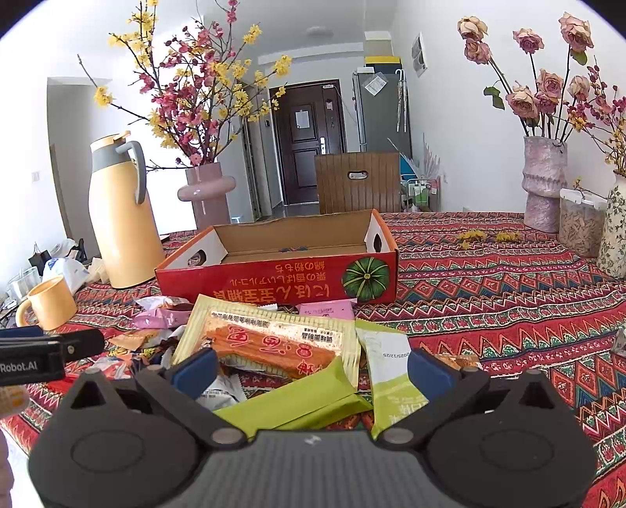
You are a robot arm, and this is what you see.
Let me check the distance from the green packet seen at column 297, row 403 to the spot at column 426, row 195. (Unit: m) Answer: 2.03 metres
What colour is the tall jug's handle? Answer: The jug's handle is dark grey.
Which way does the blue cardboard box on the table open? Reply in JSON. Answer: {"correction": "The cardboard box on the table is red, not blue.", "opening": "top"}
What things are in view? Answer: There are snack packets, an open cardboard box, a jug, a mug, vases of flowers, a patterned tablecloth, a chair, a fridge and a door.
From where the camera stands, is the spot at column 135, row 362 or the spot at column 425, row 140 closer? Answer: The spot at column 135, row 362
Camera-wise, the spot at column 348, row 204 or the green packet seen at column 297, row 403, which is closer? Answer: The green packet seen at column 297, row 403
